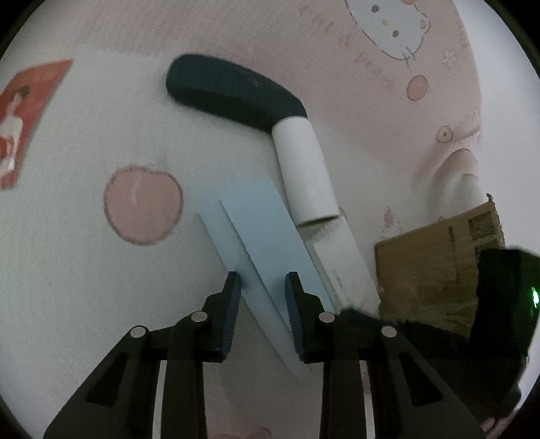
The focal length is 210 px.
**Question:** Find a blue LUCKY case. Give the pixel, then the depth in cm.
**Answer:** Not visible

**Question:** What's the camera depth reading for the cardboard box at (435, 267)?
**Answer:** 18.9 cm

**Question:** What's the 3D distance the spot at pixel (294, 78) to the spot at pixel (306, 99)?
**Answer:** 3.6 cm

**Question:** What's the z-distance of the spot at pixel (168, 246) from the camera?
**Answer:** 11.9 cm

